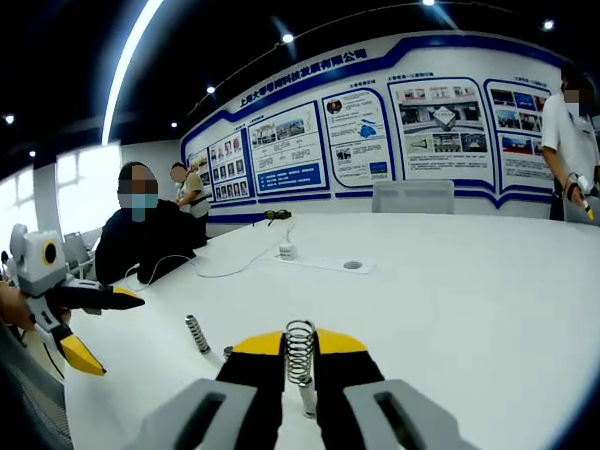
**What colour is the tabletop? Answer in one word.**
White

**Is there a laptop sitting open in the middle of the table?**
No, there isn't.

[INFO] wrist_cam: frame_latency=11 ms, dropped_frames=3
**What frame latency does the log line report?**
The log line reports a frame latency of 11 ms.

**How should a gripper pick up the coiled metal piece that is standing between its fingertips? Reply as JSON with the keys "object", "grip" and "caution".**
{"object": "coiled metal piece", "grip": "close both fingertips gently on its sides", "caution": "avoid squeezing hard, since the coil could bend or slip out"}

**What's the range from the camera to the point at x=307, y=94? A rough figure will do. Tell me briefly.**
The point at x=307, y=94 sits 217cm from the camera.

